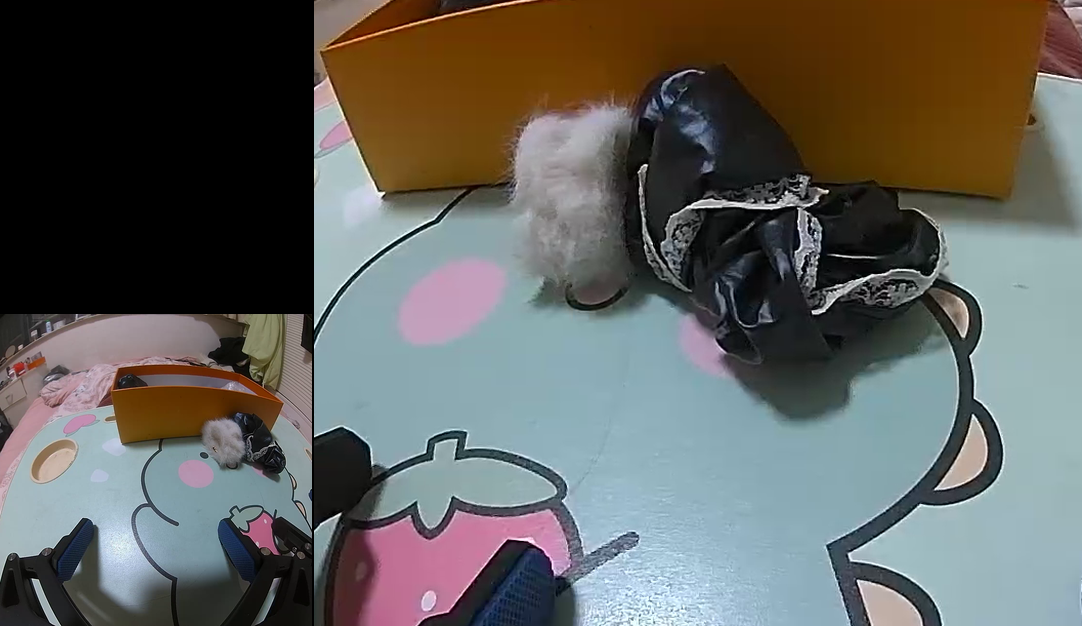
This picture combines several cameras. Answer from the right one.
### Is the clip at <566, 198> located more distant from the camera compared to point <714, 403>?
yes

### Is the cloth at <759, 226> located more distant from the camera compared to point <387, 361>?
no

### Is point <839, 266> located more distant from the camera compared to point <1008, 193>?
no

